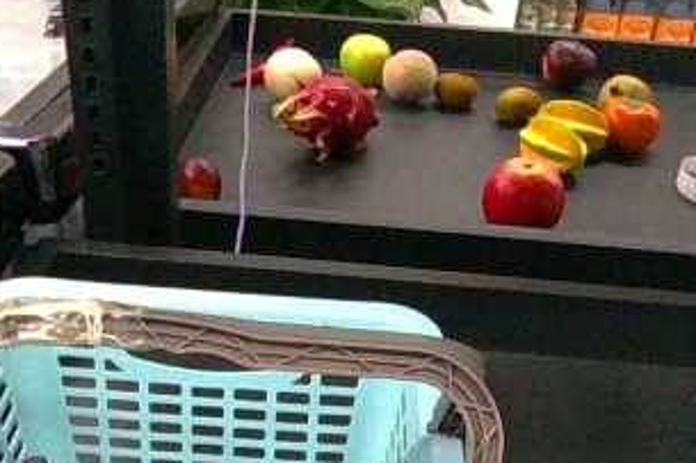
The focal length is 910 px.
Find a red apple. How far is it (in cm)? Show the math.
Pixel: (523, 195)
Edges: (485, 188), (564, 195)
Size in pixels = sqrt((564 - 485)^2 + (195 - 188)^2) = 79 px
True size: about 9.4 cm
Depth = focal length * true size / size in pixels = 910 * 9.4 / 79 = 108.3 cm
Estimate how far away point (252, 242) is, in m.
0.972
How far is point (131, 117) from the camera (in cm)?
83.3
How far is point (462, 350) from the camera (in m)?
0.339
